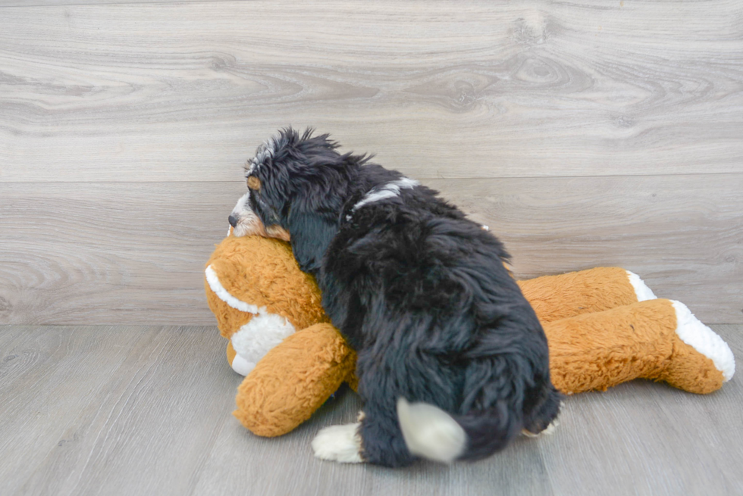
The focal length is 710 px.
- Give me the depth of the stuffed animal seen at (322,360). Report lengths in centimetres.
- Approx. 72.4 cm
- How far back from the lens is the mini bernedoodle puppy seen at (405,305) (centimetres)?
- Approx. 64.7 cm
- What's the distance to the spot at pixel (706,244) from the camera position (centimetres)?
- Approx. 88.4 cm
